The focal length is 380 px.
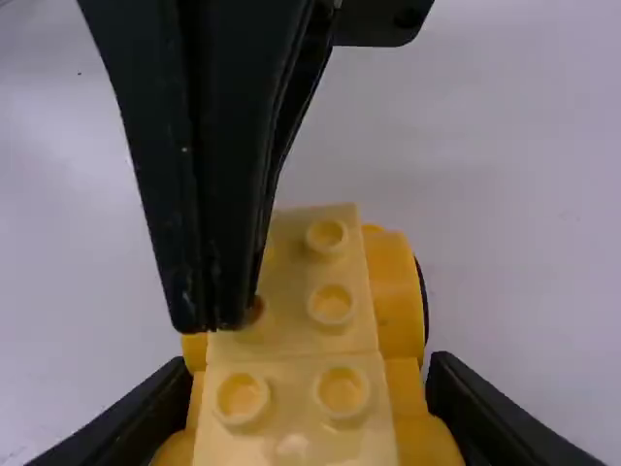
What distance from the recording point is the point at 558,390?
92mm

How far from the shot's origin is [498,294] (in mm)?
111

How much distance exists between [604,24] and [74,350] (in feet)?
0.950

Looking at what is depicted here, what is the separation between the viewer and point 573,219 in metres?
0.127

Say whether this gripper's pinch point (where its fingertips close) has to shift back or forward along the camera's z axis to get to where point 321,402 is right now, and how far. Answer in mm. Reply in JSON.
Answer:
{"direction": "back", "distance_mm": 33}

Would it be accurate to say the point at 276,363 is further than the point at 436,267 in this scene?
No

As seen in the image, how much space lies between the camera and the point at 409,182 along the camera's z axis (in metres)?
0.146

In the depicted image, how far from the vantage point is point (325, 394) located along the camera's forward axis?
64 mm

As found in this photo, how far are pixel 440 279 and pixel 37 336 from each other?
0.129 meters

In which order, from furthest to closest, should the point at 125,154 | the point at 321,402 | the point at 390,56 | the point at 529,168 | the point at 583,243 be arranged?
the point at 390,56, the point at 125,154, the point at 529,168, the point at 583,243, the point at 321,402

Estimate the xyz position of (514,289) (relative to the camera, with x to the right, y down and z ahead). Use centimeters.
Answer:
(6.1, 1.6, 11.3)

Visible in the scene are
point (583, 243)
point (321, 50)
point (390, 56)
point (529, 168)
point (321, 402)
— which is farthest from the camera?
point (390, 56)

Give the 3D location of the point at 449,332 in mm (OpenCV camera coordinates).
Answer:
(38, 26, 106)

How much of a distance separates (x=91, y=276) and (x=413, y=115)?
0.147 m

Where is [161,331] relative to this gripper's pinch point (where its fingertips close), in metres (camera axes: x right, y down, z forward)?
(-0.047, -0.006, 0.022)

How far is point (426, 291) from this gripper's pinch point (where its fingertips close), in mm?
44

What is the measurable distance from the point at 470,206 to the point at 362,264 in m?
0.075

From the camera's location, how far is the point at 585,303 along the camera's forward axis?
107mm

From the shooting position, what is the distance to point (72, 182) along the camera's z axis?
0.551 feet

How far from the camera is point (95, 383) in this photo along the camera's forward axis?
4.28 inches

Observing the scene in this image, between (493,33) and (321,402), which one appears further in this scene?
(493,33)

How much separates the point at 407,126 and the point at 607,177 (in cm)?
7.7

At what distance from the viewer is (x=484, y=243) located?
125 mm

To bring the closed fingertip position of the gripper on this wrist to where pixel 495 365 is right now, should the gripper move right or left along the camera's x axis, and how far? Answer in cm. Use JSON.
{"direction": "right", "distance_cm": 4.7}

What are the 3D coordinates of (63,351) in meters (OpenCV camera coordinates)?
(-0.077, 0.035, 0.116)

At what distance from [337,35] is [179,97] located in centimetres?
8.0

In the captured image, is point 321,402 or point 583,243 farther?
point 583,243
